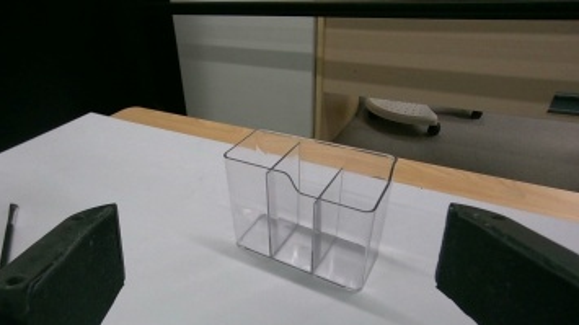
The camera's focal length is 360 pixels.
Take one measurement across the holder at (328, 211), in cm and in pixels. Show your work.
Real size ≈ 11.3 cm
Opposite edges: (287, 264), (314, 141)
Apparent size = √((314 - 287)² + (264 - 141)²) = 126 px
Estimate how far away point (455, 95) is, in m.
1.28
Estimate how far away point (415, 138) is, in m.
1.74
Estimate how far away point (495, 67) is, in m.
1.17
